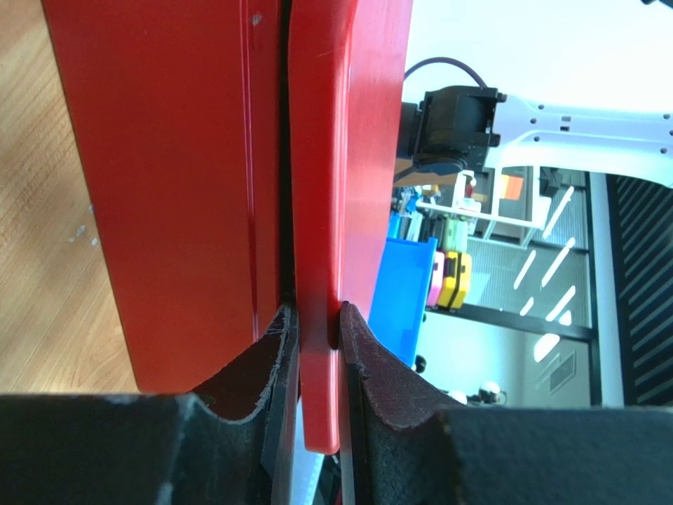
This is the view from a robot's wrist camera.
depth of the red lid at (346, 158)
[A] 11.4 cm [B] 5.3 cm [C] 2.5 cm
[A] 11.4 cm
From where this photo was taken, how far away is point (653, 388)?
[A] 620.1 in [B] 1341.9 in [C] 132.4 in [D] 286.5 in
[C] 132.4 in
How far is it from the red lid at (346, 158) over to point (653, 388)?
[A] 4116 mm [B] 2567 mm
[A] 4116 mm
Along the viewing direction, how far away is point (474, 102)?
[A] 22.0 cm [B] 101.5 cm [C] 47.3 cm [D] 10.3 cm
[C] 47.3 cm
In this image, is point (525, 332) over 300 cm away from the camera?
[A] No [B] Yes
[B] Yes
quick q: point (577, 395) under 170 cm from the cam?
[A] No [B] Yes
[A] No
